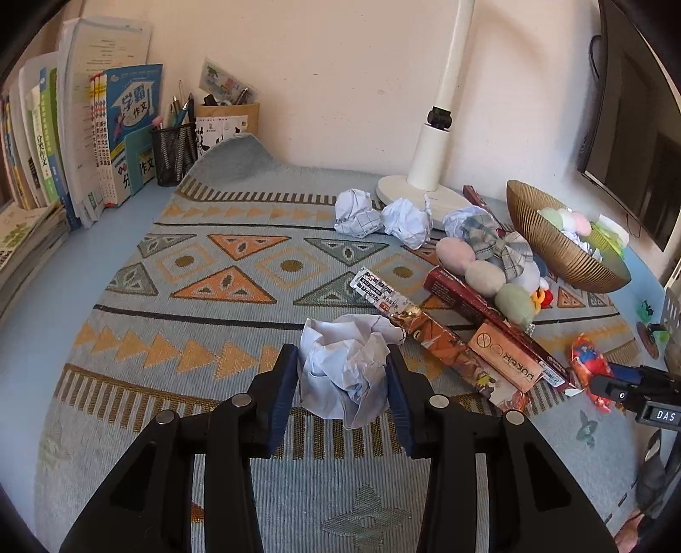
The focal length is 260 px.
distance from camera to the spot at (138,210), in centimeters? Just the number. 26.7
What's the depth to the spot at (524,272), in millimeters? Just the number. 208
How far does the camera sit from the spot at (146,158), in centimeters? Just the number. 30.8
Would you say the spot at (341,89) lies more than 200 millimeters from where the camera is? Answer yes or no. yes
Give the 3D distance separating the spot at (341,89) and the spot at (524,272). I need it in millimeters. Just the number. 353
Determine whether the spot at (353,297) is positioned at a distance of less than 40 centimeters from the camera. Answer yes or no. yes
